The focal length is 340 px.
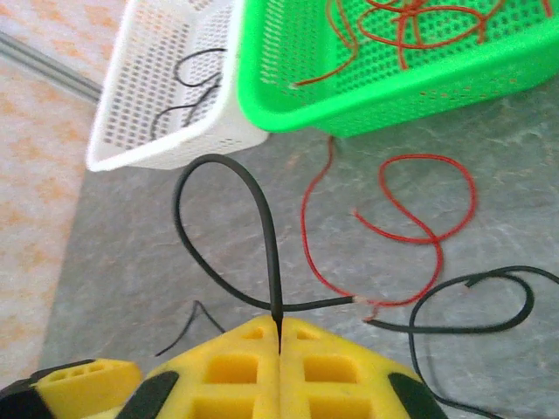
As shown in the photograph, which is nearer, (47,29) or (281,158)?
(281,158)

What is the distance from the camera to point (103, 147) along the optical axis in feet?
1.46

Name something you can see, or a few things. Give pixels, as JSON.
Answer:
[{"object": "looped black cable", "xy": [472, 330]}, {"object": "pinched black cable", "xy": [272, 262]}]

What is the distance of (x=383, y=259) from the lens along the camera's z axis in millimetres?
277

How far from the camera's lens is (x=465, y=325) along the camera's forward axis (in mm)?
230

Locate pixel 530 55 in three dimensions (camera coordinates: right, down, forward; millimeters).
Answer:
(123, -75, 168)

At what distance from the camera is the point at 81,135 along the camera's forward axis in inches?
31.25

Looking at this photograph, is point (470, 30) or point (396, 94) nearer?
point (396, 94)

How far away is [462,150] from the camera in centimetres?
26.2

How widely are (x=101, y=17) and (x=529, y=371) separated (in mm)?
783

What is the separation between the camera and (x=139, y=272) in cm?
48.5

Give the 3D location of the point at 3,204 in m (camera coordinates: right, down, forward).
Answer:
(-0.545, -0.004, 0.659)

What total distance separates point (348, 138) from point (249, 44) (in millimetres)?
124

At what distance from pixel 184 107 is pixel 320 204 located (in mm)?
280

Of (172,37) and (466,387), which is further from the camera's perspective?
(172,37)

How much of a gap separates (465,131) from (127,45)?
46.7cm

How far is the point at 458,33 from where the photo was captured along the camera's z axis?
11.14 inches

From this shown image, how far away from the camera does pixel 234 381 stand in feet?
0.24
